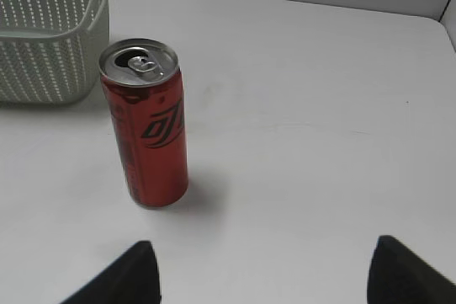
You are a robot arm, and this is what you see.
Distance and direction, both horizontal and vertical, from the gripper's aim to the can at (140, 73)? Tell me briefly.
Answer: Go 8.1 centimetres to the left and 2.7 centimetres up.
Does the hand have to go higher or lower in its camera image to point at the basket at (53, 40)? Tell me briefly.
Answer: Shift up, then it points at the basket.
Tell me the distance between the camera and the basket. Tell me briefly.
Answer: Estimated at 36.7 centimetres.
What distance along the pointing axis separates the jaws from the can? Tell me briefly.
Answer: 18.8 centimetres ahead.
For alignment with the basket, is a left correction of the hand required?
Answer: Yes
